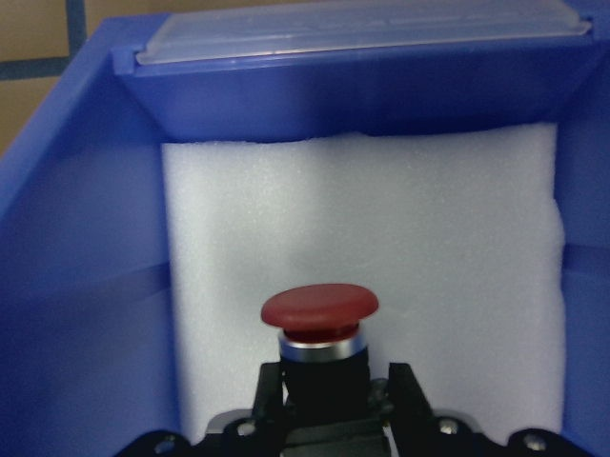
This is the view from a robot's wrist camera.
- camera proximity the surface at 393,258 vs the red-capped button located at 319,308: The red-capped button located at 319,308.
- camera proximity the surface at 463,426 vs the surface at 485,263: The surface at 463,426.
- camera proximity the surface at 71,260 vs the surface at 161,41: The surface at 71,260.
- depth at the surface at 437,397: 19.7 cm.
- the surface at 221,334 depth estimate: 20.0 cm.
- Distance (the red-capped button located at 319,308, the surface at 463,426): 5.6 cm.
